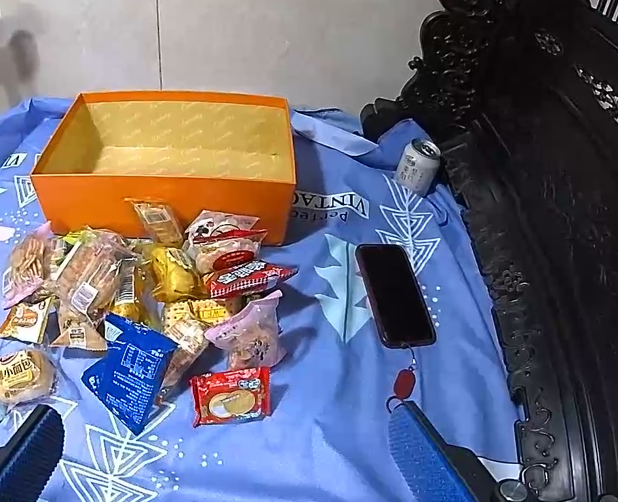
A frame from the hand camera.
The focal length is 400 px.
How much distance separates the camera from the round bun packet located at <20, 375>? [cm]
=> ~32.9cm
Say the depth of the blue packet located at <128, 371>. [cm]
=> ~35.3cm
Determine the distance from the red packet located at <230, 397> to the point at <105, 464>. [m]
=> ~0.147m
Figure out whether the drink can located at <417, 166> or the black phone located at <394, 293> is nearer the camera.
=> the black phone
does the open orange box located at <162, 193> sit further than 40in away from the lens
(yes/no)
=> no
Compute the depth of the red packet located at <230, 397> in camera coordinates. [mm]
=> ~375mm
